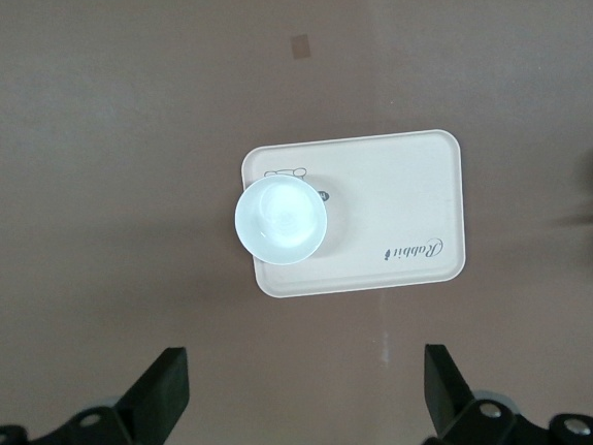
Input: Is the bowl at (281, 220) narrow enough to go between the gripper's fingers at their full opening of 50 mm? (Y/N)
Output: N
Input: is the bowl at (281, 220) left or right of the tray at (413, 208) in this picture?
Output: left
